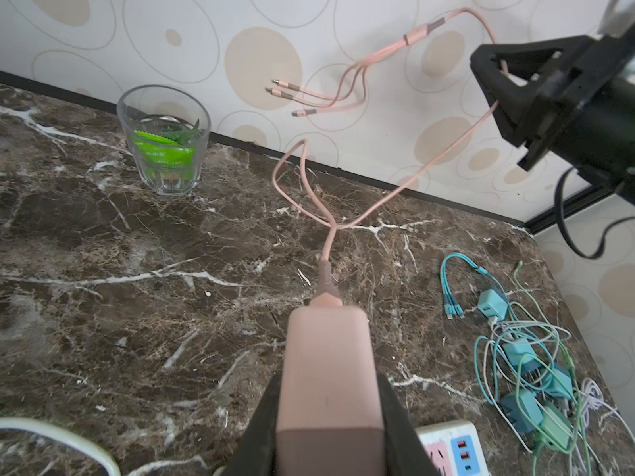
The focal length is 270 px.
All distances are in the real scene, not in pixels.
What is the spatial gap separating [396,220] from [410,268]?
88 millimetres

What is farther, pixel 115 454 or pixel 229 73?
pixel 229 73

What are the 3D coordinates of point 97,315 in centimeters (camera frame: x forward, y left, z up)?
(25.9, 20.7, -6.8)

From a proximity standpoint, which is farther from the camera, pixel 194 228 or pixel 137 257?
pixel 194 228

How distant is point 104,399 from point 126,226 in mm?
161

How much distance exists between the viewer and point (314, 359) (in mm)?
75

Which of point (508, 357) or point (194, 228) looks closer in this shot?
point (194, 228)

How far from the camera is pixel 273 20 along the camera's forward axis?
0.325 metres

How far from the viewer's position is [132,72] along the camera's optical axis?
36.4cm

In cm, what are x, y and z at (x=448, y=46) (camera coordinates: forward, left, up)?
(35.5, -18.0, 24.4)

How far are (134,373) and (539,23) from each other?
598 mm

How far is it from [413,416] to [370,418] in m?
0.331

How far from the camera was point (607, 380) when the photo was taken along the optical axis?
1.806 feet

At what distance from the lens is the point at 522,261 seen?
23.20 inches

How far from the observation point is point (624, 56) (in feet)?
0.527

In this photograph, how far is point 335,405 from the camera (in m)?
0.067

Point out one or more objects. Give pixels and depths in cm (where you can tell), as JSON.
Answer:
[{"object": "glass", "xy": [164, 139]}, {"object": "pink plug", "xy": [327, 350], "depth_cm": 7.7}]

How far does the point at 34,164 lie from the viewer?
11.76 inches
